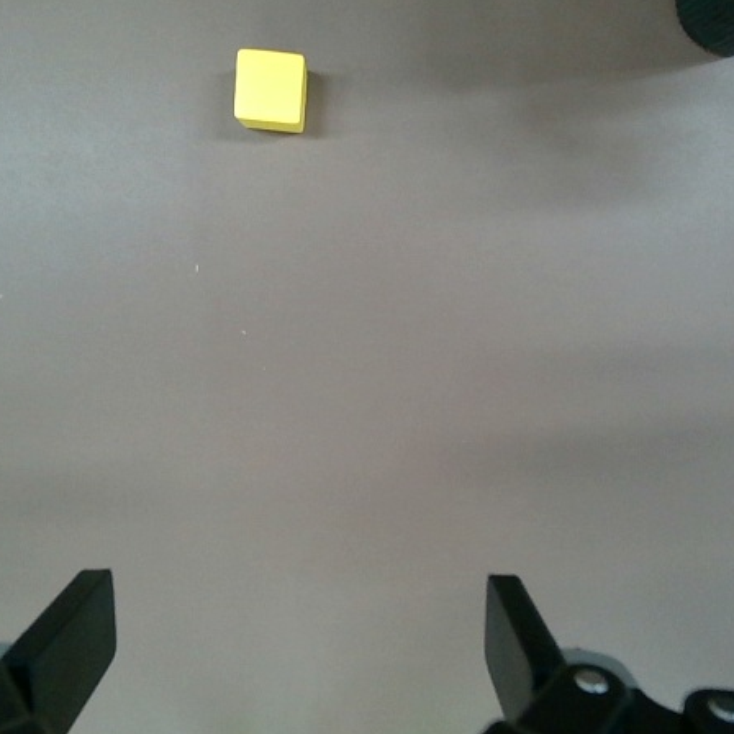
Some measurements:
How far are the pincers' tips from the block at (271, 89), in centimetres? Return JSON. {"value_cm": 40.7}
